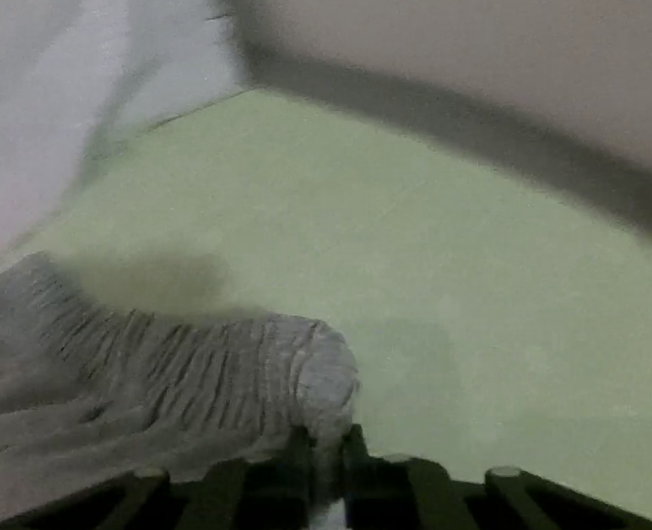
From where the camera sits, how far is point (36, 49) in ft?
1.069

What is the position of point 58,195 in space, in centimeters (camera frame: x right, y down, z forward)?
(-20.7, -5.8, 35.4)

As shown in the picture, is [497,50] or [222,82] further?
[222,82]

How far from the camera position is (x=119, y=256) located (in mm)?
289

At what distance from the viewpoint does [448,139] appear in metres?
0.300

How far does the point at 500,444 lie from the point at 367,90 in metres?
0.274

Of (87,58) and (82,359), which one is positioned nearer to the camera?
(82,359)

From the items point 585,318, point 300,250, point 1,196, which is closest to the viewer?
point 585,318

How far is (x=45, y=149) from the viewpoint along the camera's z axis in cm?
34.7

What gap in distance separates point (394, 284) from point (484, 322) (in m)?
0.046

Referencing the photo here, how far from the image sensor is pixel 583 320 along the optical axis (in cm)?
19.6

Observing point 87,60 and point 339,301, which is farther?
point 87,60

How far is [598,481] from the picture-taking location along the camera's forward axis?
15.0 centimetres

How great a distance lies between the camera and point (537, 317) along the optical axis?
20.2 cm

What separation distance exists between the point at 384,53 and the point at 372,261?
0.182 m

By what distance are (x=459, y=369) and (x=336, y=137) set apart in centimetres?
18.4

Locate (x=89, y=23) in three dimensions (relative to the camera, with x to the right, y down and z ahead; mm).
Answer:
(-187, -197, 340)

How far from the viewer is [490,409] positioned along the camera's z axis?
180mm

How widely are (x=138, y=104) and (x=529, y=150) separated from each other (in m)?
0.296

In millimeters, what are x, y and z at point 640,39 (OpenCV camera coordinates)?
(152, -114, 195)

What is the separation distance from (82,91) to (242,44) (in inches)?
5.67

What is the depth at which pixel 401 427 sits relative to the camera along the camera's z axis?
182mm

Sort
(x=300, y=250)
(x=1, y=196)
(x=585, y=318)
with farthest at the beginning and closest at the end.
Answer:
(x=1, y=196), (x=300, y=250), (x=585, y=318)
